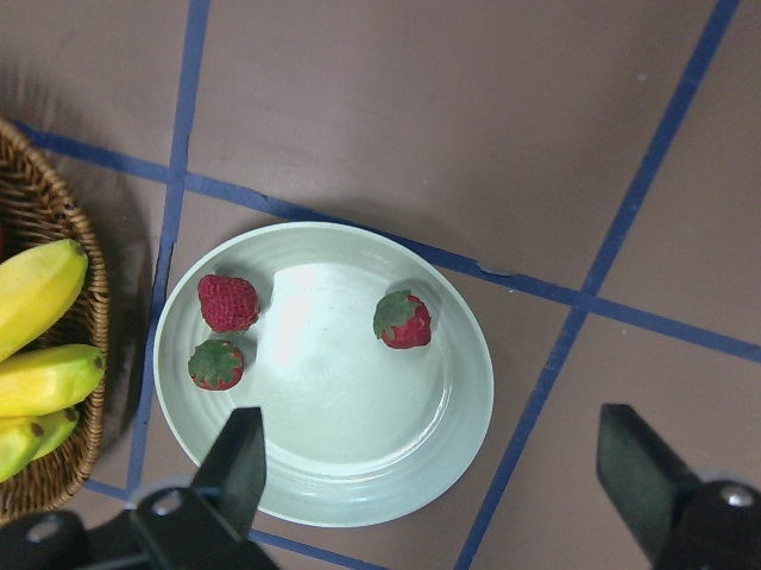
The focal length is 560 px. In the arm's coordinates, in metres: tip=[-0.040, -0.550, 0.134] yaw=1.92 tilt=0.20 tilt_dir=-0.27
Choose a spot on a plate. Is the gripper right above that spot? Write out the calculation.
Plate: pixel (373, 426)
Going straight down, the gripper lands at: (448, 252)
Gap right in the image: about -0.042 m
Gap up in the image: about -0.110 m
Image right, in the arm's axes = (cos(yaw), sin(yaw)) = (cos(1.92), sin(1.92)) = (-0.342, 0.940)
Image up, in the arm's axes = (-sin(yaw), cos(yaw)) = (-0.940, -0.342)
Move = gap right * image right + gap up * image up = -0.042 * (-0.342, 0.940) + (-0.110) * (-0.940, -0.342) = (0.118, -0.002) m
Goal = tip + move = (-0.040, -0.550) + (0.118, -0.002) = (0.078, -0.552) m
Length of the move = sqrt(0.118^2 + (-0.002)^2) = 0.118 m
Lined up (within 0.02 m)? 0.118 >= 0.02, so no
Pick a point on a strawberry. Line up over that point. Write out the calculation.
Strawberry: pixel (402, 317)
Going straight down, the gripper lands at: (448, 252)
Gap right in the image: about -0.022 m
Gap up in the image: about -0.029 m
Image right, in the arm's axes = (cos(yaw), sin(yaw)) = (cos(1.92), sin(1.92)) = (-0.342, 0.940)
Image up, in the arm's axes = (-sin(yaw), cos(yaw)) = (-0.940, -0.342)
Move = gap right * image right + gap up * image up = -0.022 * (-0.342, 0.940) + (-0.029) * (-0.940, -0.342) = (0.035, -0.011) m
Goal = tip + move = (-0.040, -0.550) + (0.035, -0.011) = (-0.005, -0.561) m
Length of the move = sqrt(0.035^2 + (-0.011)^2) = 0.037 m
Lined up before the move (within 0.02 m)? 0.037 >= 0.02, so no
